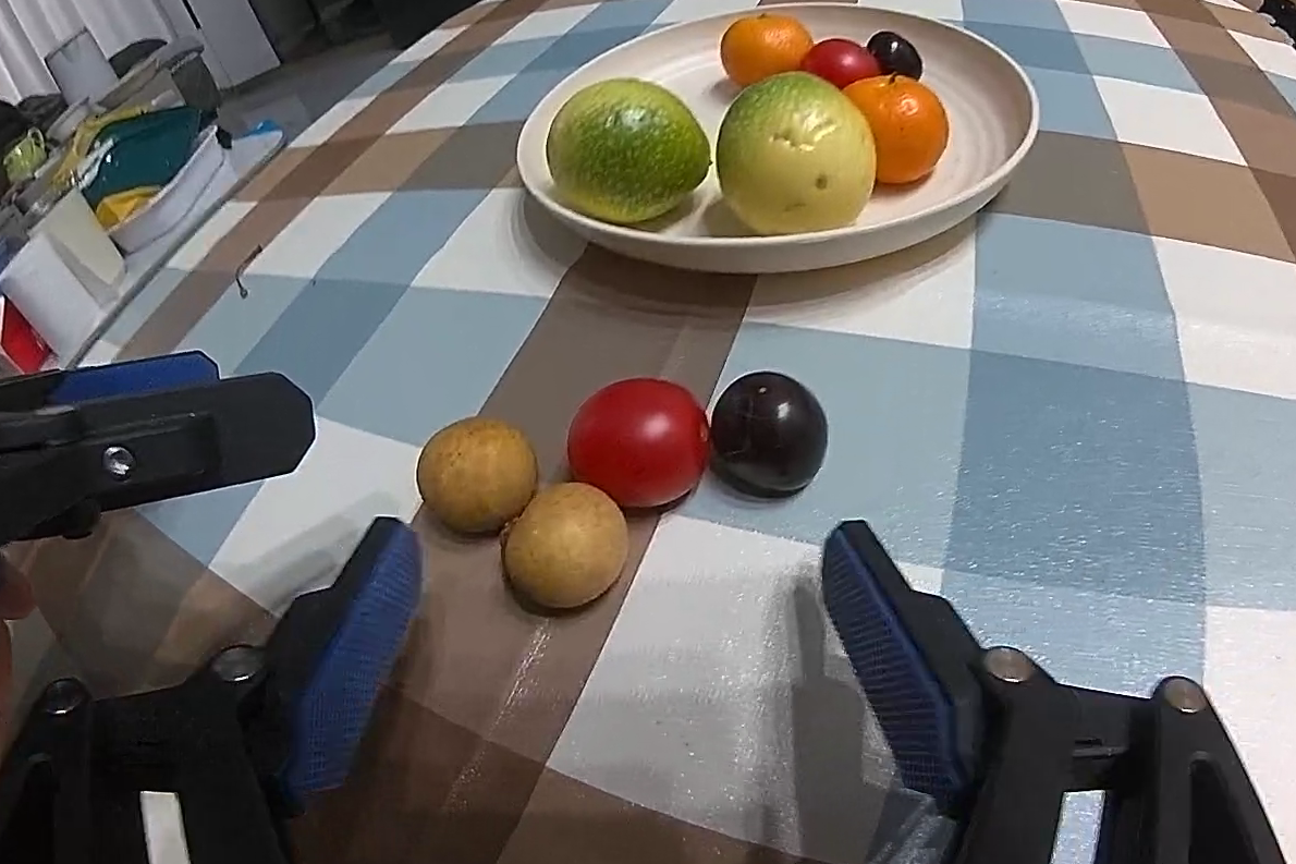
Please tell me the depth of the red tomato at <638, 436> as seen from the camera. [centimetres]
Depth: 14.1 centimetres.
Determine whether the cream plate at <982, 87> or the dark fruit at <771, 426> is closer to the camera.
Going with the dark fruit.
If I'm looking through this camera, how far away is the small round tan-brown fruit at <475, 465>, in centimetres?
It's 14.9 centimetres away.
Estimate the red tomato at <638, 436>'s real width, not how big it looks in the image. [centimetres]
roughly 3.1 centimetres
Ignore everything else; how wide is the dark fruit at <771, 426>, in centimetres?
Best guess: 2.5 centimetres.
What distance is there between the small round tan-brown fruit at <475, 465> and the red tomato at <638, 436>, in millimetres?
About 38 millimetres.
